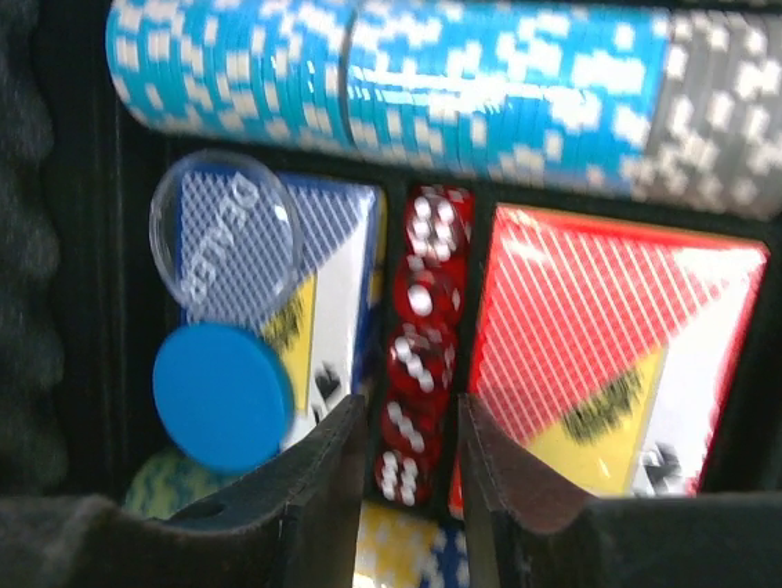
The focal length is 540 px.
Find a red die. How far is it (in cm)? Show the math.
Position in the image: (401, 473)
Opposite edges: (375, 469), (430, 488)
Apparent span = √((430 - 375)² + (488 - 469)²) = 58 px
True span ≈ 1.8 cm
Depth = focal length · true span / apparent span = 540 · 1.8 / 58 = 16.8 cm
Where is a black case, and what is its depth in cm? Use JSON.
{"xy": [104, 169], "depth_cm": 15.5}
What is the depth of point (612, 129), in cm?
11.3
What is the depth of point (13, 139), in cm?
14.8
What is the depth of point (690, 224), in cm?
13.0
